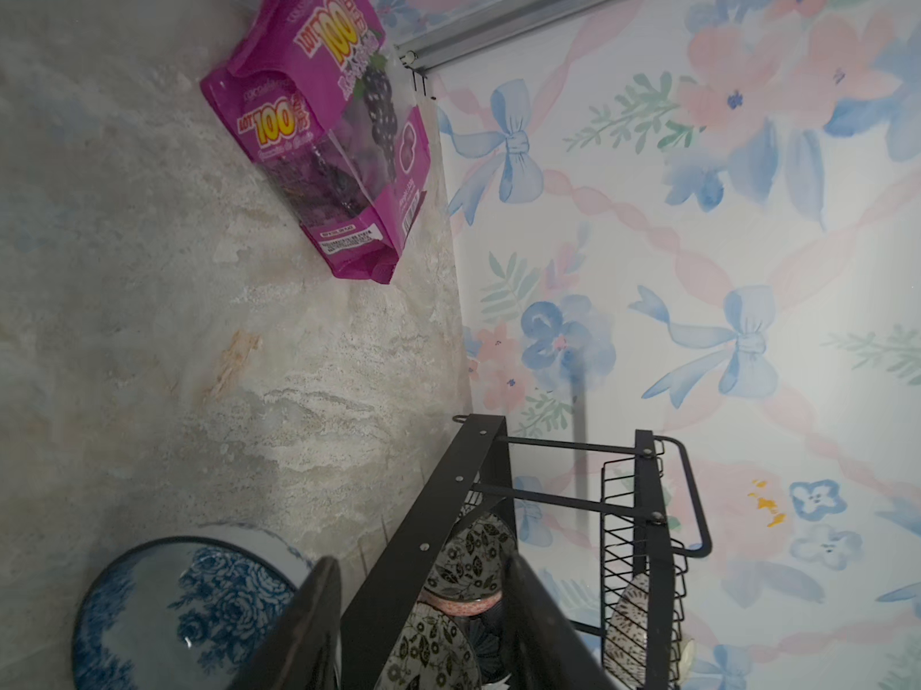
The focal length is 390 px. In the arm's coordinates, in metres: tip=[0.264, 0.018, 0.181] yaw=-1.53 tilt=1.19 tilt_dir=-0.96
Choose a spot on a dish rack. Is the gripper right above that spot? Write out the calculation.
Dish rack: pixel (545, 655)
Going straight down, the gripper lands at: (71, 487)
Offset right in the image ≈ -0.019 m (measured in the arm's xy plane; from this camera angle, the point appears right of the landing spot)
Offset up in the image ≈ 0.001 m
Image right, in the arm's axes = (cos(yaw), sin(yaw)) = (cos(-1.53), sin(-1.53)) = (0.041, -0.999)
Image up, in the arm's axes = (-sin(yaw), cos(yaw)) = (0.999, 0.041)
Move = offset right · image right + offset up · image up = -0.019 · (0.041, -0.999) + 0.001 · (0.999, 0.041) = (0.000, 0.019) m
New position = tip + move = (0.264, 0.018) + (0.000, 0.019) = (0.264, 0.037) m
Distance to move = √(0.000² + 0.019²) = 0.019 m
Lined up (within 0.02 m)? 0.019 < 0.02, so yes
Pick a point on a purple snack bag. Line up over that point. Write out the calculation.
Purple snack bag: pixel (311, 108)
Going straight down, the gripper lands at: (71, 487)
Offset right in the image ≈ 0.072 m
Offset up in the image ≈ 0.183 m
Image right, in the arm's axes = (cos(yaw), sin(yaw)) = (cos(-1.53), sin(-1.53)) = (0.041, -0.999)
Image up, in the arm's axes = (-sin(yaw), cos(yaw)) = (0.999, 0.041)
Move = offset right · image right + offset up · image up = 0.072 · (0.041, -0.999) + 0.183 · (0.999, 0.041) = (0.186, -0.064) m
New position = tip + move = (0.264, 0.018) + (0.186, -0.064) = (0.450, -0.046) m
Distance to move = √(0.186² + (-0.064)²) = 0.197 m
Lined up before the move (within 0.02 m)? 0.197 ≥ 0.02, so no
